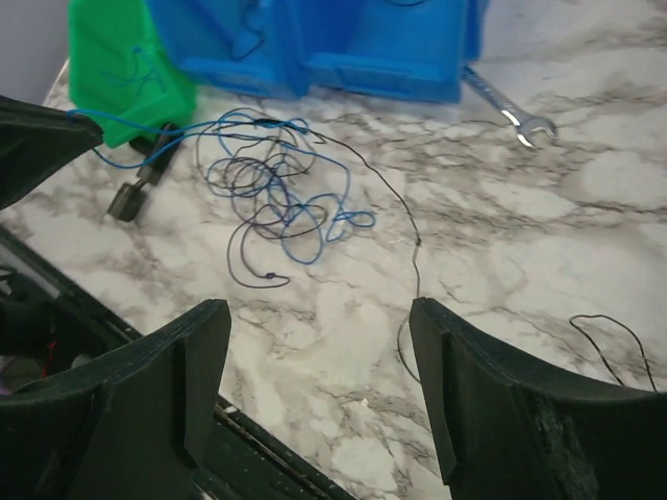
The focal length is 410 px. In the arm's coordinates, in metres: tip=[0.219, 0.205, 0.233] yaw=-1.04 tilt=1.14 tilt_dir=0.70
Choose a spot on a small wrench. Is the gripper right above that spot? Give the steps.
Small wrench: at (526, 124)
Where the gripper would land: (417, 331)
Gap right in the picture ≈ 0.105 m
Gap up in the picture ≈ 0.174 m
Picture right, in the arm's axes = (cos(yaw), sin(yaw)) = (cos(-1.04), sin(-1.04)) = (0.506, -0.862)
Picture up, in the arm's axes = (-sin(yaw), cos(yaw)) = (0.862, 0.506)
Move = gap right · picture right + gap up · picture up = 0.105 · (0.506, -0.862) + 0.174 · (0.862, 0.506) = (0.203, -0.002) m
New position = tip + move = (0.219, 0.205) + (0.203, -0.002) = (0.422, 0.203) m
Distance to move = √(0.203² + (-0.002)²) = 0.203 m
Lined up (within 0.02 m)? 0.203 ≥ 0.02, so no
